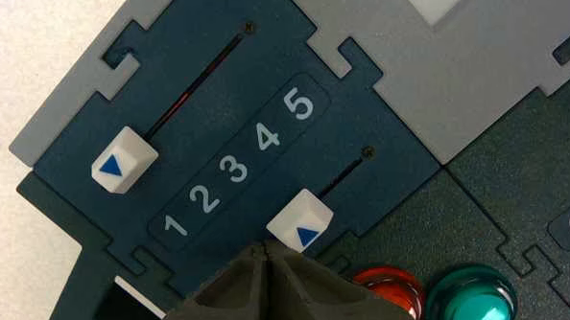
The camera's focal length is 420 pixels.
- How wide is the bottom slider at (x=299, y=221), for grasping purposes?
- 19 millimetres.
